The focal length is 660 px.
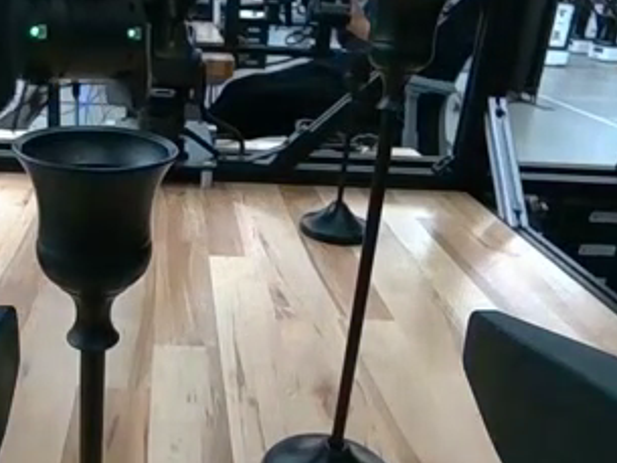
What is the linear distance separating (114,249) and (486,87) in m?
0.700

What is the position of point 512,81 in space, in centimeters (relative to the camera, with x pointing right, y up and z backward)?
(21.9, 16.4, -77.1)

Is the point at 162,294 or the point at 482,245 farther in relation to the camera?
the point at 482,245

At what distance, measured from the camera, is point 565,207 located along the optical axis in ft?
2.574

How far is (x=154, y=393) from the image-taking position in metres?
0.375

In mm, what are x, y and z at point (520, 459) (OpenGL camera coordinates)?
(29, -32, -97)

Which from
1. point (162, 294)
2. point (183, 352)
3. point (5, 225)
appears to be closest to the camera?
point (183, 352)

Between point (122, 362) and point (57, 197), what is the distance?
30.3 centimetres

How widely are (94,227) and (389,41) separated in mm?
156

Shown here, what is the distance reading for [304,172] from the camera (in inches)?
29.95

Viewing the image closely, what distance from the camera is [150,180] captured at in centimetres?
12.5

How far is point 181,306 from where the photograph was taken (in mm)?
475

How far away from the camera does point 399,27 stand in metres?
0.241

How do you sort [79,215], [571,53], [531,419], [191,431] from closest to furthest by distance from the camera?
[531,419], [79,215], [191,431], [571,53]

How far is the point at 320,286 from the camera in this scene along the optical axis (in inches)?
20.91

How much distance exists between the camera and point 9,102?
261 mm

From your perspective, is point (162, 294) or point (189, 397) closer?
point (189, 397)

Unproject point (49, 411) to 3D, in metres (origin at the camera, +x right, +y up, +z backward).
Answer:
(-0.144, -0.101, -0.346)

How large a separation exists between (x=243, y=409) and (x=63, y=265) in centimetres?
27.1

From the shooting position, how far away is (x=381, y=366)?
0.437m

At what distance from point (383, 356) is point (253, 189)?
12.84 inches

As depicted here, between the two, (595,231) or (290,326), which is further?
(595,231)

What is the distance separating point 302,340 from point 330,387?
0.053 meters
